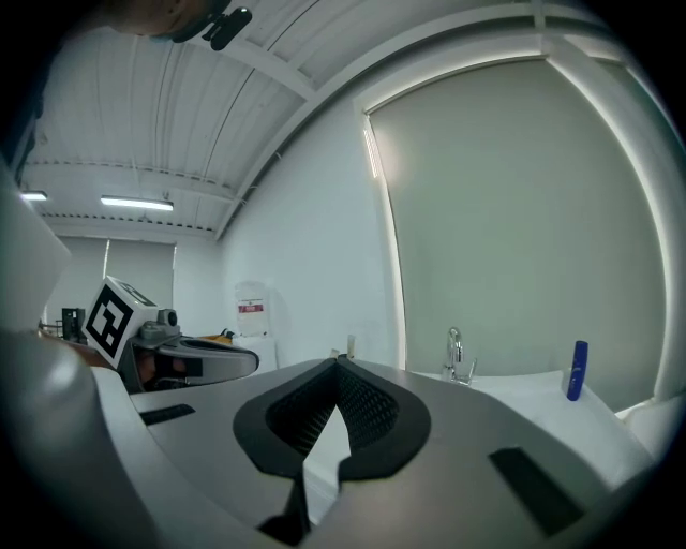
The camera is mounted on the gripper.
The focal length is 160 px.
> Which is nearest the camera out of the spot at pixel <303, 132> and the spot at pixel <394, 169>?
spot at pixel <394, 169>
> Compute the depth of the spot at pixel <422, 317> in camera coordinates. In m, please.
0.69
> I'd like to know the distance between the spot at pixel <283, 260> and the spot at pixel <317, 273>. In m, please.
0.45
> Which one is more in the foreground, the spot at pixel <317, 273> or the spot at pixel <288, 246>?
spot at pixel <317, 273>
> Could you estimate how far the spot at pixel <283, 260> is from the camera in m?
1.27
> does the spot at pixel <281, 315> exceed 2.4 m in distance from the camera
no
